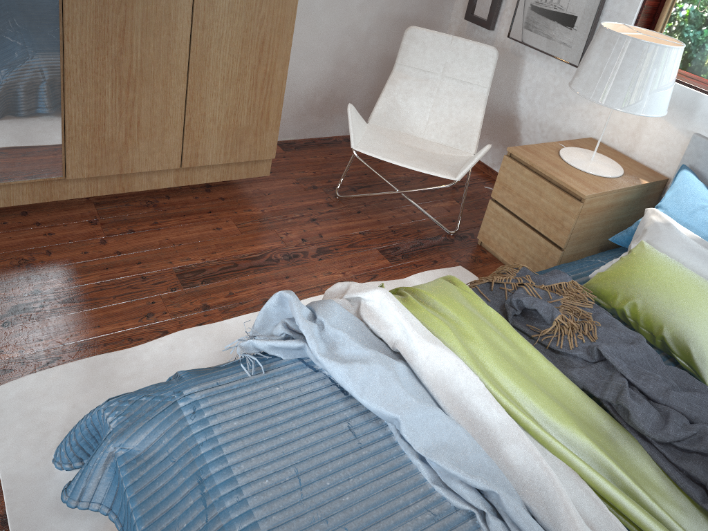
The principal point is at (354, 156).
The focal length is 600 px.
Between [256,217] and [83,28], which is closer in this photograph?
[83,28]

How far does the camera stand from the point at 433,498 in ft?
4.25

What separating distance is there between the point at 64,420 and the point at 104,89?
1.12 m

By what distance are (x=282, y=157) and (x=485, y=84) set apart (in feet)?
3.77

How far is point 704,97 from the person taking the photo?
255cm

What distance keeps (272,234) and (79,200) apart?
835 mm

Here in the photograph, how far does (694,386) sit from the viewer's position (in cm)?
162

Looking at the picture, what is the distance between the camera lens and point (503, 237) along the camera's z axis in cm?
271

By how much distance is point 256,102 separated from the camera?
258 cm

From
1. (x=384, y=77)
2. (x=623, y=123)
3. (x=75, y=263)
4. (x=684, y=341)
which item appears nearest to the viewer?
(x=684, y=341)

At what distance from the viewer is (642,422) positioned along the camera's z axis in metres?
1.45

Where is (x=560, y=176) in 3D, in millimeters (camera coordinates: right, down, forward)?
(843, 84, 2465)

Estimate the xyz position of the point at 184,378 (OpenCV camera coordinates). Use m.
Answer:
(-0.42, 0.56, 1.51)

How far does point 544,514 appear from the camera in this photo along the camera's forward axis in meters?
1.25

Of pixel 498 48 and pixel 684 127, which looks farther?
pixel 498 48

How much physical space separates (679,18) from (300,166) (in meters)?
1.96

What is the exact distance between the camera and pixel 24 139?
215 cm

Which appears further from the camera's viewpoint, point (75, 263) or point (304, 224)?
point (304, 224)

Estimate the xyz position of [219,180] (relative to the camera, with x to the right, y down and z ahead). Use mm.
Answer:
(-602, 108, 2700)

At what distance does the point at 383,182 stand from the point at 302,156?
48 centimetres

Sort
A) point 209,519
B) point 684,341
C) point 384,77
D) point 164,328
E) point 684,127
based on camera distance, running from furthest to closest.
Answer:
point 384,77 > point 684,127 > point 164,328 > point 684,341 > point 209,519

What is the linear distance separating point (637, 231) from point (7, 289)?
2.31 metres

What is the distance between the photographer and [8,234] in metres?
2.29
